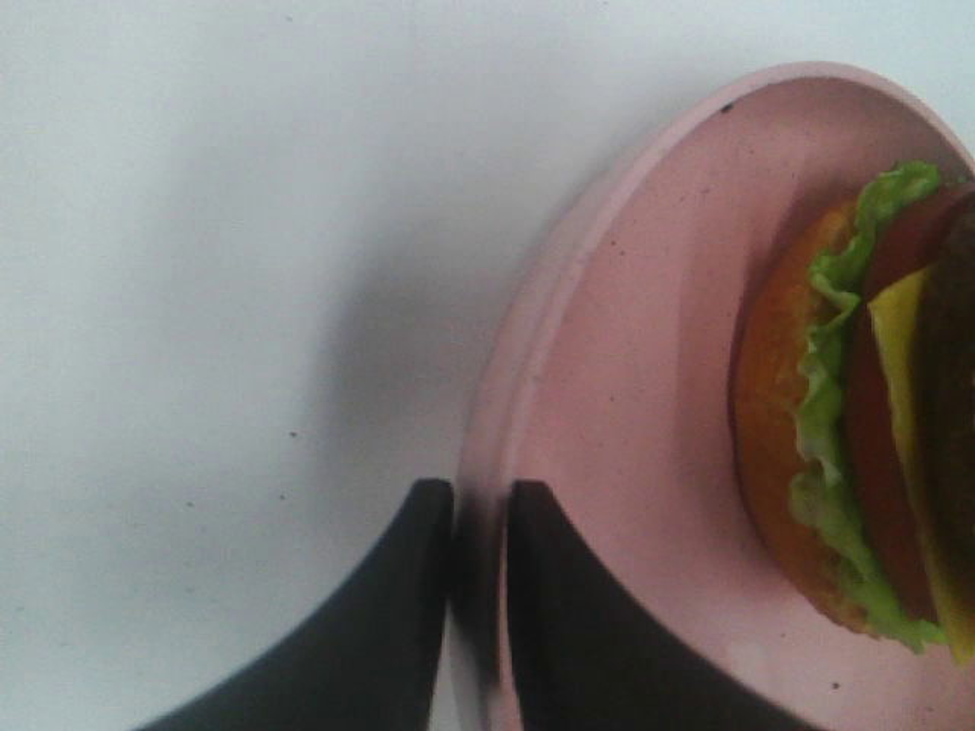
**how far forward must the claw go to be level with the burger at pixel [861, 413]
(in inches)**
Close to 1.1 in.

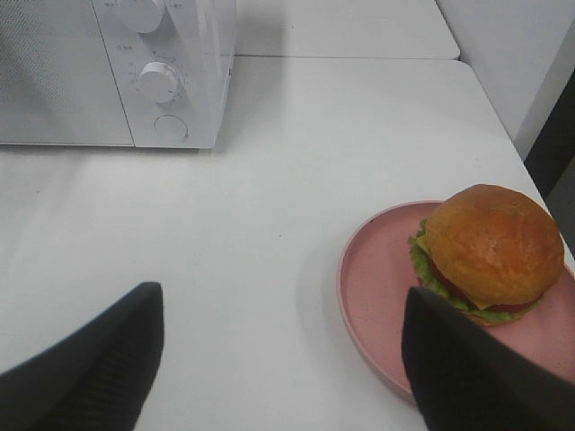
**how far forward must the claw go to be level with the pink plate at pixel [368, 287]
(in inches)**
Close to 9.2 in.

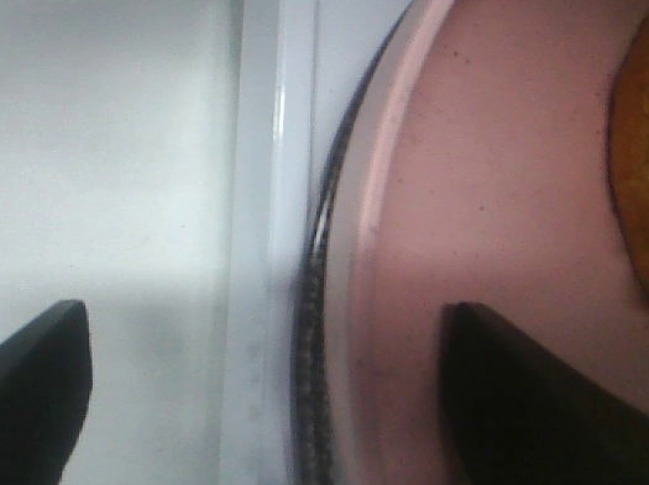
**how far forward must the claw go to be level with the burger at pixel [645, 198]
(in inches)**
Close to 0.6 in.

